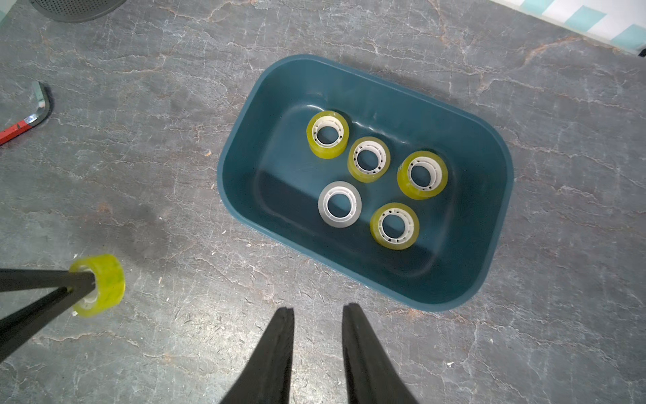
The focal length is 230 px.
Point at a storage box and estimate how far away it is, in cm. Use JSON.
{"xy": [238, 150], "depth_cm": 22.4}
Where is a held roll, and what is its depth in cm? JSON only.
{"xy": [108, 279], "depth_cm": 20.6}
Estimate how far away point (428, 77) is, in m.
0.284
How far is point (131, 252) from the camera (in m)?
0.267
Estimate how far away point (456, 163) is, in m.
0.253
